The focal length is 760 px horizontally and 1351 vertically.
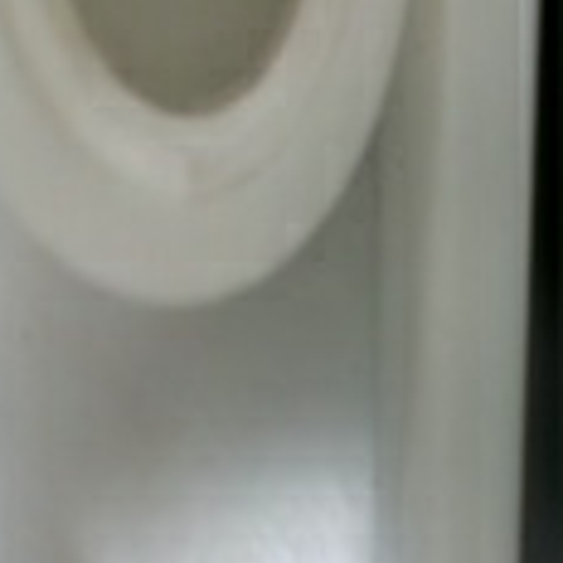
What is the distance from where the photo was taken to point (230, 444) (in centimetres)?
10.4

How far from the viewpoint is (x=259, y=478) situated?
0.10 metres

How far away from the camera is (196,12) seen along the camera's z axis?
97mm

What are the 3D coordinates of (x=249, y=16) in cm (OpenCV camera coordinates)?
(-0.4, -1.8, 9.7)

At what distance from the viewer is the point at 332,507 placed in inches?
4.14

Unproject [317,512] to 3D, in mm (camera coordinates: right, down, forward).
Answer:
(5, 18, 106)

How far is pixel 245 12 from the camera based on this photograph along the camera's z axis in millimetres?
97

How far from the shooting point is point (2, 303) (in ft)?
0.33

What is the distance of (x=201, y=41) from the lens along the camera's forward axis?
97mm

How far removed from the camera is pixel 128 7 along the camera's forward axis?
9.7 centimetres

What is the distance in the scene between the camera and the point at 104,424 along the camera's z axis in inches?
4.06

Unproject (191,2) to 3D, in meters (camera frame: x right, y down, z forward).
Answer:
(-0.011, -0.019, 0.097)
